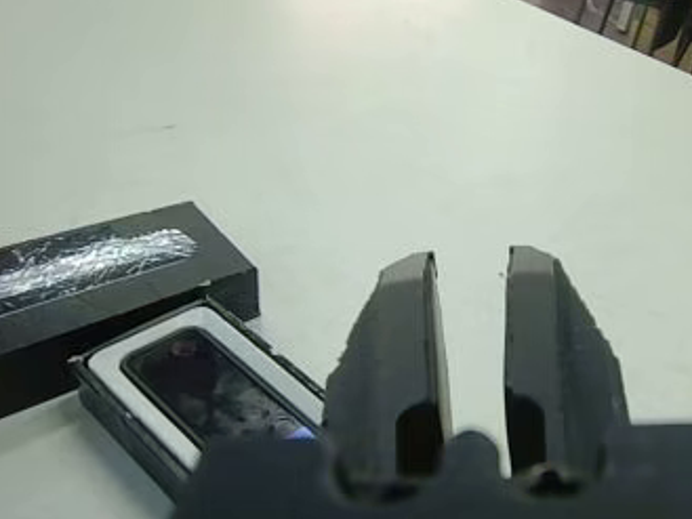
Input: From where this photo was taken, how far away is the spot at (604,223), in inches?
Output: 13.9
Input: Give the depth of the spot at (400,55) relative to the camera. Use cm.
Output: 53.5
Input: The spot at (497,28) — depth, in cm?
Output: 62.3
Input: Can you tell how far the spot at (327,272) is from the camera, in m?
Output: 0.301
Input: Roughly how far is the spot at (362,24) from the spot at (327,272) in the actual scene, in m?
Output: 0.357
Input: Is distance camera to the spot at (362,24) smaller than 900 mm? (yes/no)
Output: Yes.
